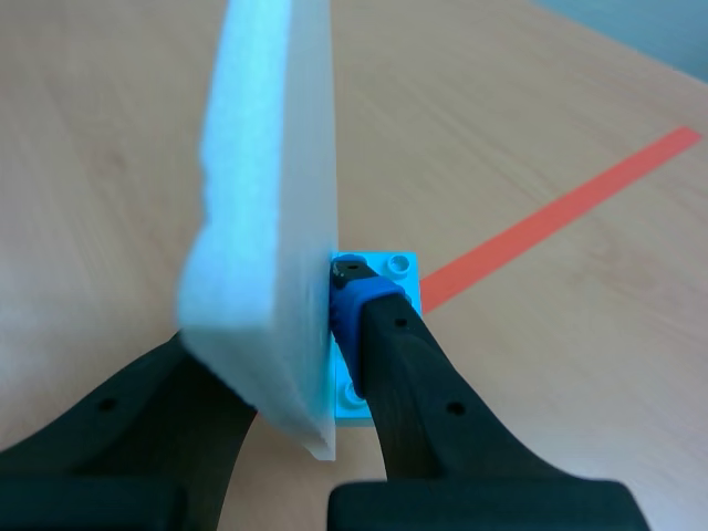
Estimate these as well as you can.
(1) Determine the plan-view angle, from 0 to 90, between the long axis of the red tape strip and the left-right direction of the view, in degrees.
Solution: 34 deg
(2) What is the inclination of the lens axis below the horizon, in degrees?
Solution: 52 deg
